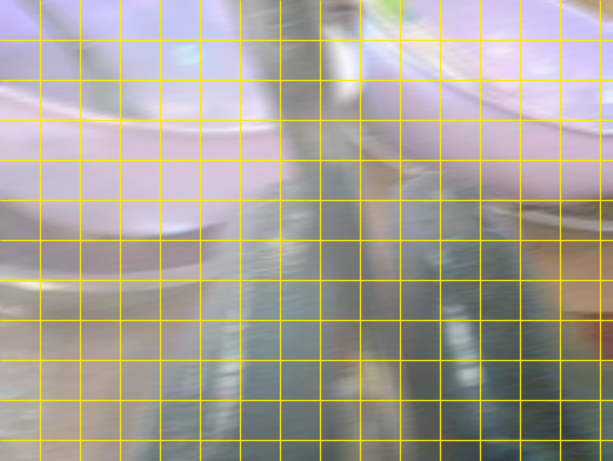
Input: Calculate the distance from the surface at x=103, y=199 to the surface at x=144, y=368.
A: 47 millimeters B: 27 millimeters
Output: A
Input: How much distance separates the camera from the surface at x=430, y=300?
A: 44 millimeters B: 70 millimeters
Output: B
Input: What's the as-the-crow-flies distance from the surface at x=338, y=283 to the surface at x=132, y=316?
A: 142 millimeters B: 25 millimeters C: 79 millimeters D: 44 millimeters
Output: A
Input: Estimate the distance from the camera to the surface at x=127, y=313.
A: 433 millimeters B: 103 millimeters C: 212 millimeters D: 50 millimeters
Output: C
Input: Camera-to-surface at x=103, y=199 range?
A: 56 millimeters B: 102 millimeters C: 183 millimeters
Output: C
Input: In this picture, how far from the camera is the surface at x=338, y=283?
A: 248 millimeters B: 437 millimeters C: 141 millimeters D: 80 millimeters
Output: D
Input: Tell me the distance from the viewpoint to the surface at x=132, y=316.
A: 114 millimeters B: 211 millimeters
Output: B
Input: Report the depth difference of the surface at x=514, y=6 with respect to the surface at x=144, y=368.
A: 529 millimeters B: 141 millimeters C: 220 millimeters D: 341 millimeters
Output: B
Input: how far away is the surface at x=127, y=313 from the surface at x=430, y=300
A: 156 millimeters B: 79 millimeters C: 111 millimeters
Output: A
